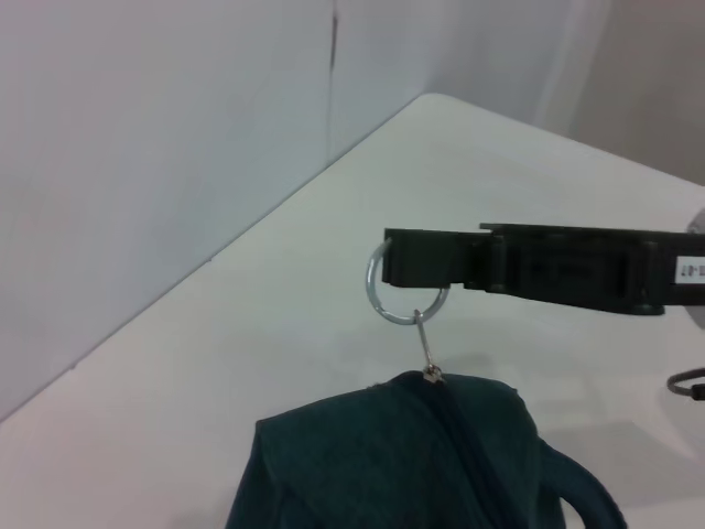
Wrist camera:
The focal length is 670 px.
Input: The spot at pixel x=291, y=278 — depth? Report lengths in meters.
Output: 0.528 meters
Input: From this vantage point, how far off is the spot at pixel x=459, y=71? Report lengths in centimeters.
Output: 81.0 centimeters
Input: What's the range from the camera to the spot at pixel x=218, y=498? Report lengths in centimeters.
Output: 39.2 centimeters
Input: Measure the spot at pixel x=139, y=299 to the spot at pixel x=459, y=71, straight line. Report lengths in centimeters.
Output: 50.7 centimeters
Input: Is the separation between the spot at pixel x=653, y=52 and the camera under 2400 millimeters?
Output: yes
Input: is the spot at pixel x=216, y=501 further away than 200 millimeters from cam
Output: yes
